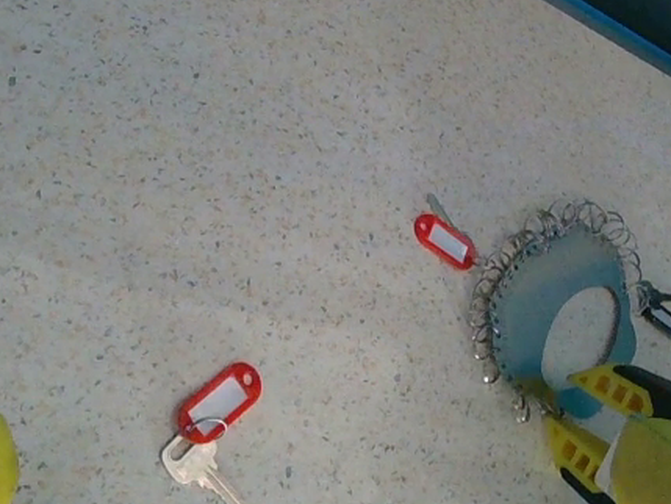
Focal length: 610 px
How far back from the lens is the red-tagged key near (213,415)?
29.1 centimeters.
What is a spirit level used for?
It is used to check whether a surface is level or plumb.
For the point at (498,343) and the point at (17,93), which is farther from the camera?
The point at (498,343).
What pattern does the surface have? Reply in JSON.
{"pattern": "speckled"}
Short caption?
Tagged keys beside a ringed holder
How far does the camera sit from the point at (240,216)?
32.7 centimeters.
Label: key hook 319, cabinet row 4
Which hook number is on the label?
Hook 319
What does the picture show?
A pale speckled surface holds keys with red tags and a blue-grey curved piece edged with metal rings, with yellow and black gripper fingers at the lower right.
